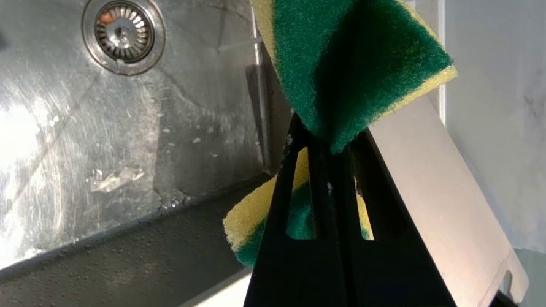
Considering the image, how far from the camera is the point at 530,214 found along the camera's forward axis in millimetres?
557

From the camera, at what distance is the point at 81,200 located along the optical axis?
1.654 feet

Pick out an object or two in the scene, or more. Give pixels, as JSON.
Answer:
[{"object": "sponge", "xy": [351, 42]}]

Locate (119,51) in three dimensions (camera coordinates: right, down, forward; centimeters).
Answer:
(-19.9, -13.3, 52.3)

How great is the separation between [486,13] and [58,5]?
556mm

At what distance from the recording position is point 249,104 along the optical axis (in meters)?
0.651

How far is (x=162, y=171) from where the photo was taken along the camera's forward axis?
571 mm

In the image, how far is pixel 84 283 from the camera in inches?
17.16

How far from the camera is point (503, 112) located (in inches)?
21.62

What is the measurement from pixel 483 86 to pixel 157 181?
0.485m

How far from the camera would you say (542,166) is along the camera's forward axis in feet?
1.745

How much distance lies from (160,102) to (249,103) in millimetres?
150

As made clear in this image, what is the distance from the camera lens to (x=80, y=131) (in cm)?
49.9

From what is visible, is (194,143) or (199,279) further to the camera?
(194,143)

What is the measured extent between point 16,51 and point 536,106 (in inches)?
25.50

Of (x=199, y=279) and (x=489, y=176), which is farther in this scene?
(x=489, y=176)

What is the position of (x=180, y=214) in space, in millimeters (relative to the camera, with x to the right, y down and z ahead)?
(-129, 86, 576)
